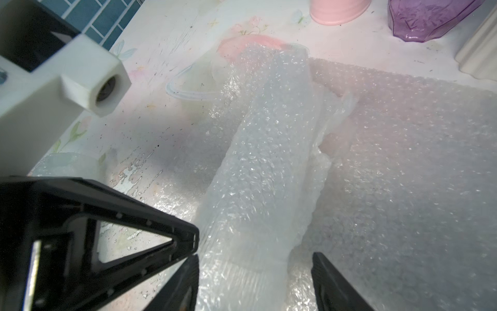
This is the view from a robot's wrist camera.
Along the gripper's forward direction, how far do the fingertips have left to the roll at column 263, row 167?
~0.062 meters
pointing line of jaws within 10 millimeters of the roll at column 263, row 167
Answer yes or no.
no
